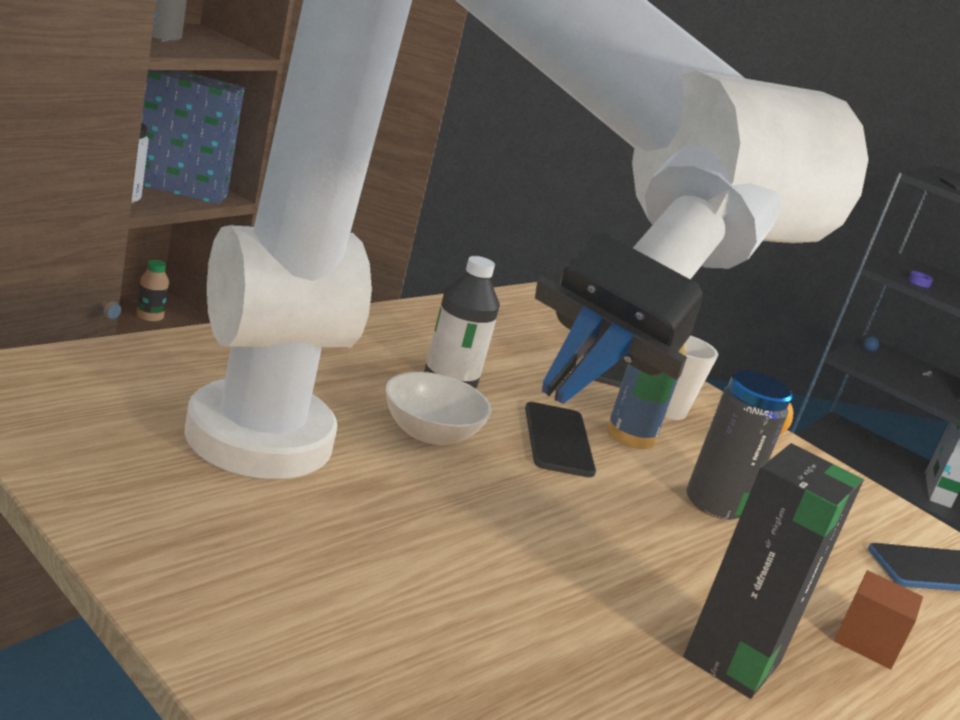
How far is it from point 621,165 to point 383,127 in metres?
1.71

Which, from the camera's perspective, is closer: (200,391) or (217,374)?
(200,391)

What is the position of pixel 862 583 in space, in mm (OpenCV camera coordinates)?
(350, 204, 1026)

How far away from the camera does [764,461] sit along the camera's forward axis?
1.16 m

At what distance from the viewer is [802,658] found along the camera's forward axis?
998mm

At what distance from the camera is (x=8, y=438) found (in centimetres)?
100.1

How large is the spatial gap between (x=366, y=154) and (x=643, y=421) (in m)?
0.49

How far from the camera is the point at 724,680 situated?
937 millimetres

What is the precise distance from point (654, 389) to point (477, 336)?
208 mm

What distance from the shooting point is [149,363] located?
1.19m

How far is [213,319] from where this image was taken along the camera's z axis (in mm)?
1031

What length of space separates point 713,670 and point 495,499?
0.28 metres

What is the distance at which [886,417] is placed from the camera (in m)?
3.94

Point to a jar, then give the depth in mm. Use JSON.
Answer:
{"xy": [738, 443], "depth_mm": 1145}

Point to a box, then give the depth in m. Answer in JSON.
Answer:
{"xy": [771, 567], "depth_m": 0.890}

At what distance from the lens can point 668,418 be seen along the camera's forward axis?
4.530 ft

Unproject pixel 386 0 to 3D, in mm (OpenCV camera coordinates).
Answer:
(-72, -277, 865)

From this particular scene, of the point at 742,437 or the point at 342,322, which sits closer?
the point at 342,322

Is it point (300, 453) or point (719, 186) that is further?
point (300, 453)
